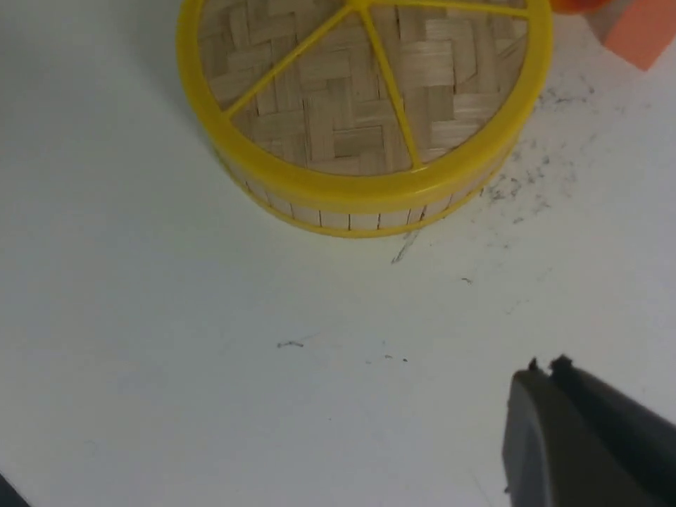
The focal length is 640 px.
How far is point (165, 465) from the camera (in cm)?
41.2
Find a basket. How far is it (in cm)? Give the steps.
Pixel: (362, 97)
Edges: (198, 118), (527, 118)
Apparent size = 527 - 198 = 329 px
True size ≈ 19.0 cm
Distance = focal length * true size / apparent size = 640 * 19.0 / 329 = 37.0 cm
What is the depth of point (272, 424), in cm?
41.0
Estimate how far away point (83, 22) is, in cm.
50.2
